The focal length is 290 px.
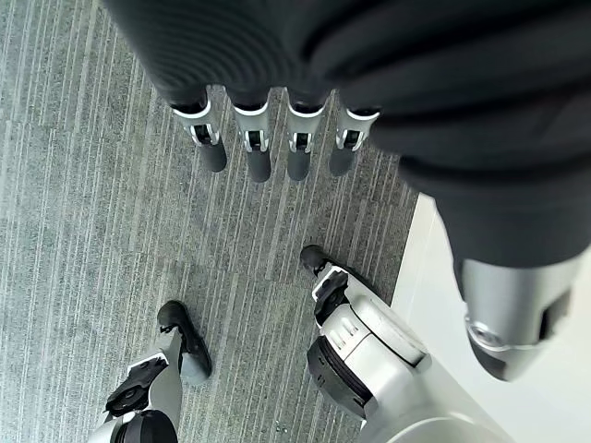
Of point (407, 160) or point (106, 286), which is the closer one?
point (407, 160)

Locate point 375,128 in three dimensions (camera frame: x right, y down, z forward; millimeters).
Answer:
(18, -27, 73)

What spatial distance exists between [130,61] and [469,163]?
0.720 m

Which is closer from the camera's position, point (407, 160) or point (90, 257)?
point (407, 160)

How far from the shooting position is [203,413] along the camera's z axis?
27.00 inches

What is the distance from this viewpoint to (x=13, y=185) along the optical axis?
2.021 ft

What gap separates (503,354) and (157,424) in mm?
360

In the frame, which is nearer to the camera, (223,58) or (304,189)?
(223,58)

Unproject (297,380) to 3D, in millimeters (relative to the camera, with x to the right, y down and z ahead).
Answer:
(-10, 329, 666)

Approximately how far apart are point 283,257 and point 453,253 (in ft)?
1.811

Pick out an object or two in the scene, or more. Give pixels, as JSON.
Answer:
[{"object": "grey carpeted floor", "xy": [83, 240]}]

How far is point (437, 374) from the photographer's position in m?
0.234

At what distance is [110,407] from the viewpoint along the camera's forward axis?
0.352m

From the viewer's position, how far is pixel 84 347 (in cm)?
66.4

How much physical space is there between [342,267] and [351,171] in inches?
8.02

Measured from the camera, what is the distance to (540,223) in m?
0.061

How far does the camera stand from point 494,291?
0.262 ft

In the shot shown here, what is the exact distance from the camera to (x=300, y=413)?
680mm
